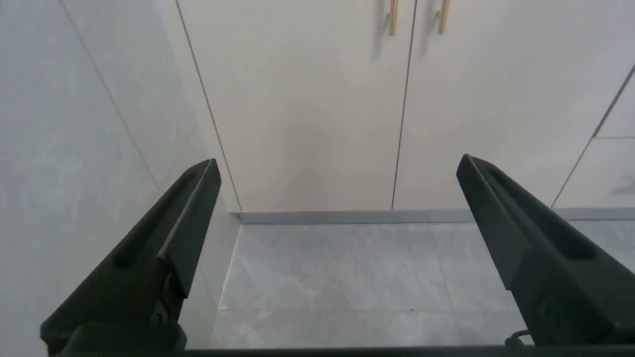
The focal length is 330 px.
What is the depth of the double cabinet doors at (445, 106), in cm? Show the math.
Real size ≈ 77.1 cm
Opposite edges: (210, 106), (607, 106)
Apparent size = 607 - 210 = 397 px
Depth = focal length × real size / apparent size = 330 × 77.1 / 397 = 64.1 cm
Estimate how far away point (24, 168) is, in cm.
31.2
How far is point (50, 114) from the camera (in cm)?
33.9
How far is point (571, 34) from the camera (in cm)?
53.1
